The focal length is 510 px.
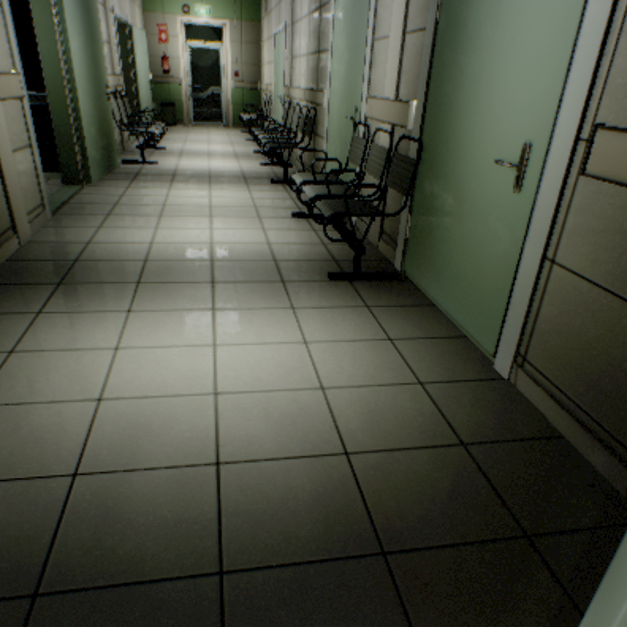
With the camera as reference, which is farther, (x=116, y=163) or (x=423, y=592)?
(x=116, y=163)

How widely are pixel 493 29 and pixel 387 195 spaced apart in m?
1.81

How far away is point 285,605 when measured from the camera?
132 centimetres

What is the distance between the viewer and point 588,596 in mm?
1381

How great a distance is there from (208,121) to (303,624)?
52.1ft

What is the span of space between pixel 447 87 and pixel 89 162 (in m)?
4.73

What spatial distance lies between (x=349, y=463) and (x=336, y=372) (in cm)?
71

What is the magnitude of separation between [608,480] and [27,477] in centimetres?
216

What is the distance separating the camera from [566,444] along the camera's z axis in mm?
2077

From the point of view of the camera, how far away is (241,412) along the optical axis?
218cm

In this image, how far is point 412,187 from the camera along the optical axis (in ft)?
12.7

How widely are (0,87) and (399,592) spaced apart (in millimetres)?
4385

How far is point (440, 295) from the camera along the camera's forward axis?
3.38m

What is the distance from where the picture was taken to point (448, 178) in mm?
3290

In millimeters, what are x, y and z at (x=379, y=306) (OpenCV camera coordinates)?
(444, -28, 3417)

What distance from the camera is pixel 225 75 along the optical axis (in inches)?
597

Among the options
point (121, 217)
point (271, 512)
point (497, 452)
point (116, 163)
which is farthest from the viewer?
point (116, 163)

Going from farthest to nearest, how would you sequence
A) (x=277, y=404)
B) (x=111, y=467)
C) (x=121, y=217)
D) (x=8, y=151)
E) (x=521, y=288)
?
(x=121, y=217)
(x=8, y=151)
(x=521, y=288)
(x=277, y=404)
(x=111, y=467)

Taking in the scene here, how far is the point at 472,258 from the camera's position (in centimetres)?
297

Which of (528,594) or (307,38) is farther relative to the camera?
(307,38)

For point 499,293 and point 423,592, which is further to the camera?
point 499,293

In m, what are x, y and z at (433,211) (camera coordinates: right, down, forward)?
(0.81, -0.66, 3.52)

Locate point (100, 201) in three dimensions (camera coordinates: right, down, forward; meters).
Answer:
(-2.32, -1.17, 5.82)
